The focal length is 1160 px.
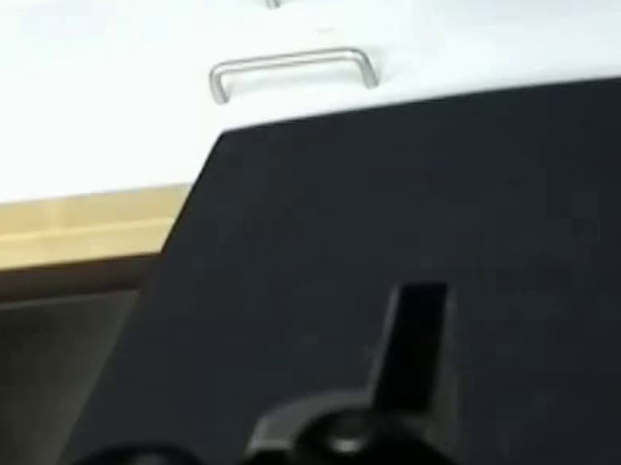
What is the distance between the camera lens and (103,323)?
2.393ft

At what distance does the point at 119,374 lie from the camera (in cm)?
46.8

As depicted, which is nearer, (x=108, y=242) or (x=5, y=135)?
(x=108, y=242)

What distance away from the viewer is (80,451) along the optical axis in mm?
438

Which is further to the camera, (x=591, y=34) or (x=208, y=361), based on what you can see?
(x=591, y=34)

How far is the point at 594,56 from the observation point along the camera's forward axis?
28.71 inches

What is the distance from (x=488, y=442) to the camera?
384 millimetres

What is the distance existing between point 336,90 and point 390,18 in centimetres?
11.1

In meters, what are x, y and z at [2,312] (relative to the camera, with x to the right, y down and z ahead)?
(-0.176, 0.047, 0.738)

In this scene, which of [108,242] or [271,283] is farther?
[108,242]

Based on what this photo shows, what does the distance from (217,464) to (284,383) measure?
4.0 centimetres

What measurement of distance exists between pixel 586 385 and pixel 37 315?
42.4 cm

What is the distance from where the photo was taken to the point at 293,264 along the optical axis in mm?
496

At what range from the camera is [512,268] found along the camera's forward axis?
45.5 cm

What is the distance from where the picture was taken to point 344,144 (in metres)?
0.565

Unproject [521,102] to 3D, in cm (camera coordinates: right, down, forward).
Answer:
(10.2, -6.4, 55.6)

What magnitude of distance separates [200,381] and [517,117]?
200 mm

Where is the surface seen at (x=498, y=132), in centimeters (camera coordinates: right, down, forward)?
(8.8, -4.7, 53.9)

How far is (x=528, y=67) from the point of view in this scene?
2.426ft

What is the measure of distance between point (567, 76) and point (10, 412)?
0.412 metres

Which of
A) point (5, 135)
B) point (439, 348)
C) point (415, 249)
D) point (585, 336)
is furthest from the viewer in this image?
point (5, 135)

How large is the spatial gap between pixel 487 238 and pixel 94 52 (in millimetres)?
524

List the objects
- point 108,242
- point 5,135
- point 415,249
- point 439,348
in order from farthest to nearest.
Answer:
point 5,135 → point 108,242 → point 415,249 → point 439,348
